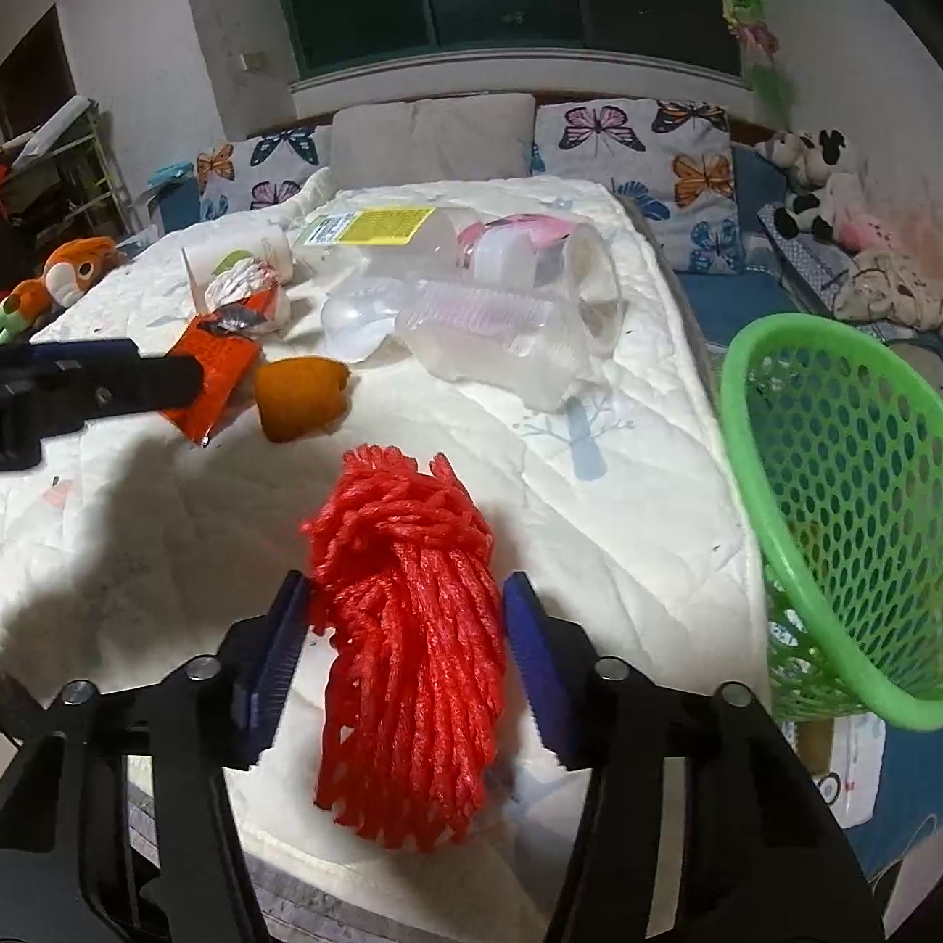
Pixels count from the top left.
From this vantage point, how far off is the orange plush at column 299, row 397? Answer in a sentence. The orange plush at column 299, row 397 appears at a camera distance of 202 millimetres.
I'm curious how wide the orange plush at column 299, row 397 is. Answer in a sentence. The true width of the orange plush at column 299, row 397 is 43 millimetres.
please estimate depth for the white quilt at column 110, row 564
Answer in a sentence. The distance from the camera to the white quilt at column 110, row 564 is 173 millimetres.
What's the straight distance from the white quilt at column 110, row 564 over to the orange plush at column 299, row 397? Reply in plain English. Straight-line distance, the white quilt at column 110, row 564 to the orange plush at column 299, row 397: 122 millimetres.
